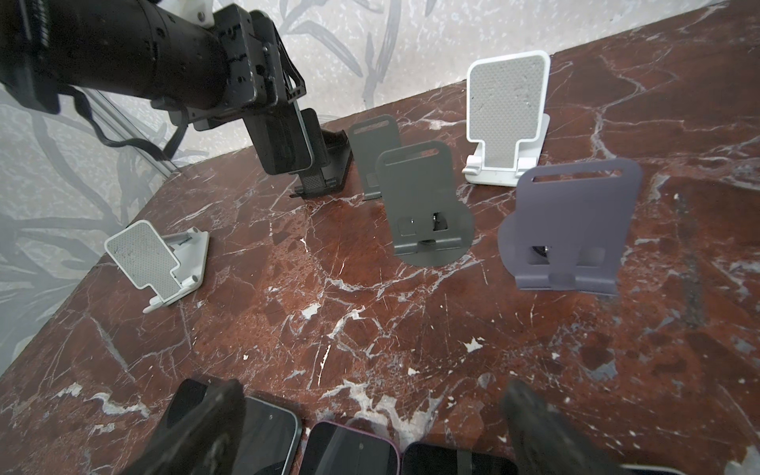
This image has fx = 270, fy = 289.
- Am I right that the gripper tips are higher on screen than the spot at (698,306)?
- No.
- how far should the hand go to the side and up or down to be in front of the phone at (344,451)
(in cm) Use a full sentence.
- Before approaching the phone at (344,451), the arm must first move 1.6 cm to the left and 11.7 cm down.
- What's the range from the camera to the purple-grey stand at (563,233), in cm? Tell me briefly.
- The scene depth at the purple-grey stand is 17.4 cm.
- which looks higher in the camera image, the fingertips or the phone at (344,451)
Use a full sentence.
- The fingertips are higher in the camera image.
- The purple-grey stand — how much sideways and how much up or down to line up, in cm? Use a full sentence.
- To center the purple-grey stand on the tool axis, the gripper moves 12.8 cm to the right and 1.3 cm up.
